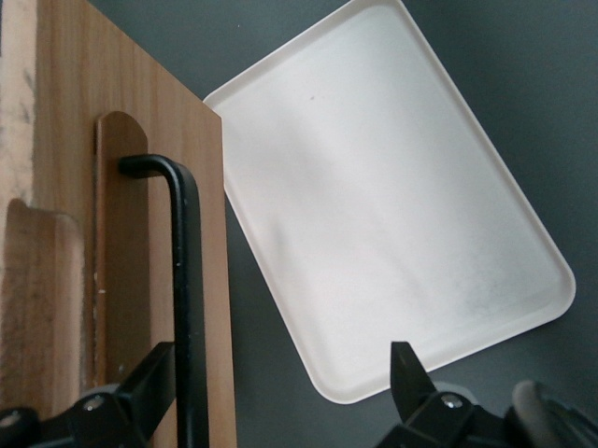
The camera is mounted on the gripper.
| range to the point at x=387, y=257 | 14.6 inches. |
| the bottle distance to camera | Can't see any bottle. |
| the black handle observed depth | 5.6 inches. |
